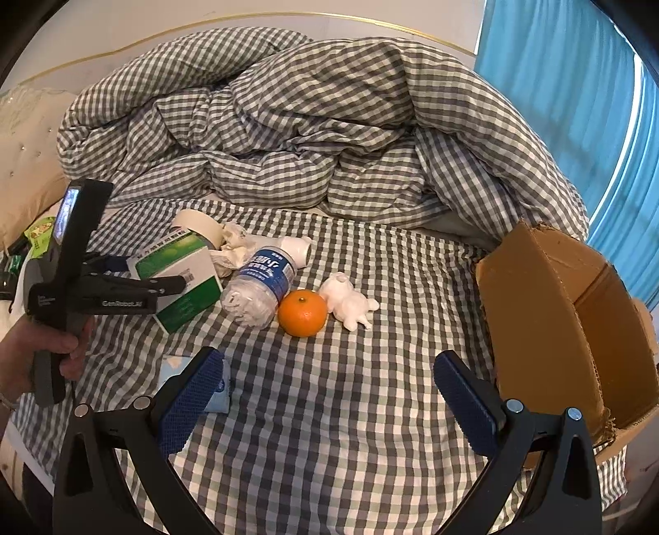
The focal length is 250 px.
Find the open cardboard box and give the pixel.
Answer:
[555, 329]

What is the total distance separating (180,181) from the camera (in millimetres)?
422

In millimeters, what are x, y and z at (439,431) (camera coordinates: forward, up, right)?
(216, -165, 117)

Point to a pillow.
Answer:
[25,164]

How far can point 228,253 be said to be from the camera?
0.302 m

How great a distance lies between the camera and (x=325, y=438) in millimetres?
201

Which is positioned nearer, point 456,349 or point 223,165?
point 456,349

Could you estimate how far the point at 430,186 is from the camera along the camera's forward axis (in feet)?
1.296

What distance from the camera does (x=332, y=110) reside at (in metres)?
0.344

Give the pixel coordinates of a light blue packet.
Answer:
[218,391]

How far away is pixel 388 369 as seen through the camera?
0.261 m

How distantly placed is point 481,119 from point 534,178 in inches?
4.07

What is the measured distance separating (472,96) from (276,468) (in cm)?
47.7

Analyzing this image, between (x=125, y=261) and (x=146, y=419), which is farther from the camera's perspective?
(x=125, y=261)

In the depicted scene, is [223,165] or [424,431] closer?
[424,431]

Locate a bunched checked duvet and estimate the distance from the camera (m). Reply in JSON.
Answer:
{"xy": [309, 123], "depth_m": 0.374}

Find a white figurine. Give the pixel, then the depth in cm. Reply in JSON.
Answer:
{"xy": [348, 302], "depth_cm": 29.6}

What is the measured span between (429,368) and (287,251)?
23.7 cm

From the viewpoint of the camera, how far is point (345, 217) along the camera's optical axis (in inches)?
17.91

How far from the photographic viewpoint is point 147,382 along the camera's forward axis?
0.685 ft

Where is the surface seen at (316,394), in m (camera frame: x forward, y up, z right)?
(0.239, -0.120, -0.014)

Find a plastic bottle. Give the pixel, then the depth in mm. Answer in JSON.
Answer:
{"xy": [263, 283], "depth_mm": 266}

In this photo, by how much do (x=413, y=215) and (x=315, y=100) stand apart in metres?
0.259
